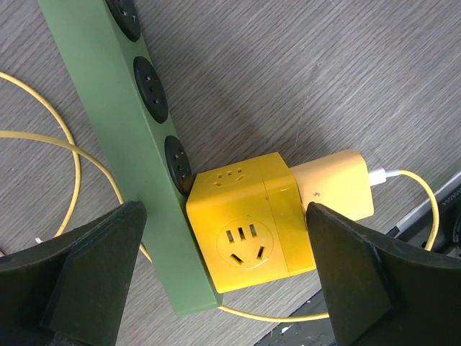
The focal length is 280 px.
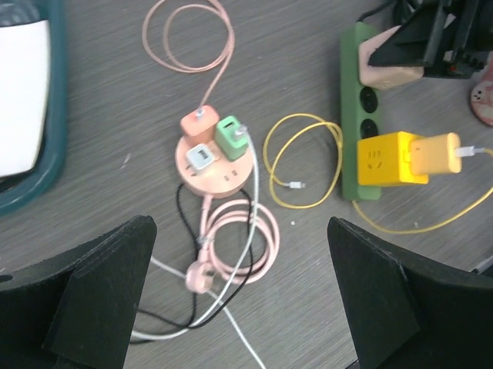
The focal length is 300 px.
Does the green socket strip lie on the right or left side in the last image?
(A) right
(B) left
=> A
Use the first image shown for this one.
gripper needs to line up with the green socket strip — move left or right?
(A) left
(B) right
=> A
